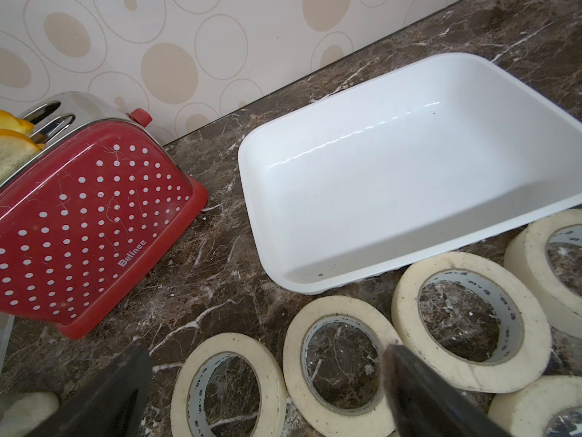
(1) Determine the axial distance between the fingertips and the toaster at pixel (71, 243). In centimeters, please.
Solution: 17.5cm more.
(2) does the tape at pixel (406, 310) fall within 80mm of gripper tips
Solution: No.
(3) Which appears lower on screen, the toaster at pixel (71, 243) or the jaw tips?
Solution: The jaw tips are lower in the frame.
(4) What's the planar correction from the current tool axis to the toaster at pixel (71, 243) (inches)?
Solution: Shift 8.7in left and 2.4in down.
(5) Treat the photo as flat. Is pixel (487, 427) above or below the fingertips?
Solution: In the photo, pixel (487, 427) is below the fingertips.
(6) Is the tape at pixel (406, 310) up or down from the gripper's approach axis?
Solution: Shift down.
